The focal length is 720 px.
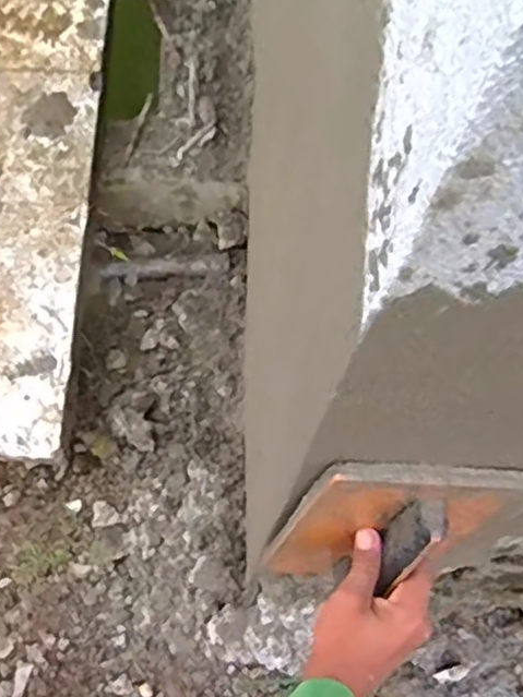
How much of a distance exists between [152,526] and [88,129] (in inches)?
30.14

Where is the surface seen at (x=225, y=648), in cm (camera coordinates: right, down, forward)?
(-5.1, 42.8, 97.3)

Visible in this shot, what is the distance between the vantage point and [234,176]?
1491 millimetres

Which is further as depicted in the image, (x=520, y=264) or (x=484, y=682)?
(x=484, y=682)

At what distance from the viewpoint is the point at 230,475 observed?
122.0cm

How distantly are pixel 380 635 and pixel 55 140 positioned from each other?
1181 mm

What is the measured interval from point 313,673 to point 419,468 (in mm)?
185

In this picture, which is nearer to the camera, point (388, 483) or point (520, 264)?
point (520, 264)

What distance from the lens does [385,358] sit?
31.7 cm

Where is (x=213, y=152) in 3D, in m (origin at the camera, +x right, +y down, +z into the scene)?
(-0.102, -0.372, 1.479)

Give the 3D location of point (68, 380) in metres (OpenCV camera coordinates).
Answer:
(-0.345, 0.060, 1.251)

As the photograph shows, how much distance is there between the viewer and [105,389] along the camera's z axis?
141.4 cm

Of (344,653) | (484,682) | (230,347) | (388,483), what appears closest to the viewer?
(388,483)

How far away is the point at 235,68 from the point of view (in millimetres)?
1574

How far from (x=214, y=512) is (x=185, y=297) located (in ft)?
1.697

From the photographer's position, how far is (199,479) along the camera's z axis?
1.218 metres

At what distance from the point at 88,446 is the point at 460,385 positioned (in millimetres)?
1096

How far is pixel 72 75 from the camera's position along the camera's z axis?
1.454 meters

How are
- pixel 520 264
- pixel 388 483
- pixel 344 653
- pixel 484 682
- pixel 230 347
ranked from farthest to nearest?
pixel 230 347, pixel 484 682, pixel 344 653, pixel 388 483, pixel 520 264

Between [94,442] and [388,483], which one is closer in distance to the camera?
[388,483]

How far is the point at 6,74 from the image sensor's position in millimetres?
1456

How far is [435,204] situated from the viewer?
220 mm

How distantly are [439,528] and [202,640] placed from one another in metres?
0.666
